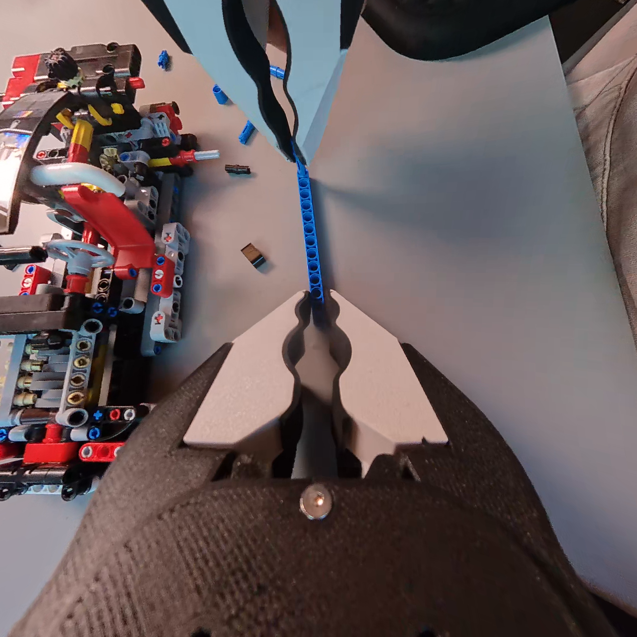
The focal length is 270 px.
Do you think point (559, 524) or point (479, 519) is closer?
point (479, 519)

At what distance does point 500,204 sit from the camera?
0.158 m

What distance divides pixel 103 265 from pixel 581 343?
0.241 meters

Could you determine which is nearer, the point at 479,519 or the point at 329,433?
the point at 479,519

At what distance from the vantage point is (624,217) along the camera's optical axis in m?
0.134

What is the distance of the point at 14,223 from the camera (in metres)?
0.106

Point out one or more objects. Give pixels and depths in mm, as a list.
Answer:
- grey cushion (606,172): 148 mm
- long blue beam (309,227): 162 mm

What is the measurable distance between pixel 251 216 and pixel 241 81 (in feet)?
0.235

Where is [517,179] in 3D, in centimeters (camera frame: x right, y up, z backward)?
(11.9, 8.3, -16.1)

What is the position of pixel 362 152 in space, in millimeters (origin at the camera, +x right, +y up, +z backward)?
(29, 110, -176)

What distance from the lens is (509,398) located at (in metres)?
0.135

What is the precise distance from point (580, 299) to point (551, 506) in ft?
0.338

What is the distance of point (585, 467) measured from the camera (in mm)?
125

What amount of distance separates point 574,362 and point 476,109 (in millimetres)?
165

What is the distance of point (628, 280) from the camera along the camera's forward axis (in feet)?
0.428

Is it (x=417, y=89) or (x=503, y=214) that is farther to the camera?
(x=417, y=89)

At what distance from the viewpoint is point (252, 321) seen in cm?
15.8

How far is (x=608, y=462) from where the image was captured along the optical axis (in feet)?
0.407
